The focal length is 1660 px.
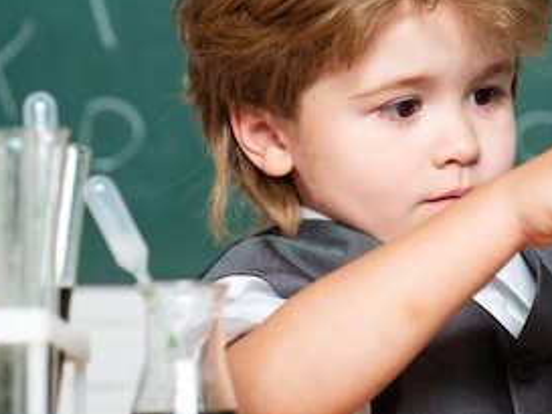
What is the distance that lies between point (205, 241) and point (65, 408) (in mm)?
319

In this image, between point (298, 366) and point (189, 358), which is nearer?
point (189, 358)

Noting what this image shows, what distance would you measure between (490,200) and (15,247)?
329 millimetres

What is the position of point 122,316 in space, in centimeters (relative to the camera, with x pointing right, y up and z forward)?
(-23, -16, 249)

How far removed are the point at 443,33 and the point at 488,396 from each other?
31 centimetres

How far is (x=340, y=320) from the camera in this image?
1.13 m

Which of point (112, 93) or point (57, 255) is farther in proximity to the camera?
point (112, 93)

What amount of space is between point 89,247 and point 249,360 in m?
1.35

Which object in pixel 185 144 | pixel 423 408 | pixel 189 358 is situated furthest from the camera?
pixel 185 144

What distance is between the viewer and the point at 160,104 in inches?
99.4

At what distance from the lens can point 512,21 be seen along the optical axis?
4.85 feet

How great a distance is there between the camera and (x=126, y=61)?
2533 millimetres

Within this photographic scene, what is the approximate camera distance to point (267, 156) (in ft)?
5.20

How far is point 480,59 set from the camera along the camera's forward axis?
143cm

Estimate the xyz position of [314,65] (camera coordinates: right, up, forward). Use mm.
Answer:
(34, 127, 1488)

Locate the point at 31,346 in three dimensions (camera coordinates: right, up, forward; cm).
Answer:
(-13, -7, 87)

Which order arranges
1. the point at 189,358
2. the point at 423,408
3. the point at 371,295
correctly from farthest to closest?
the point at 423,408 → the point at 371,295 → the point at 189,358

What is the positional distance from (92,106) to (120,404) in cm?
45

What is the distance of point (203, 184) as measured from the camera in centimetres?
247

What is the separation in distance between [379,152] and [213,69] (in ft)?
0.83

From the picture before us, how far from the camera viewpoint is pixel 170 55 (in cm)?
253

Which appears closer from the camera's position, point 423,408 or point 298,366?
point 298,366

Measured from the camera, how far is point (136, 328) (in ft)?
8.20
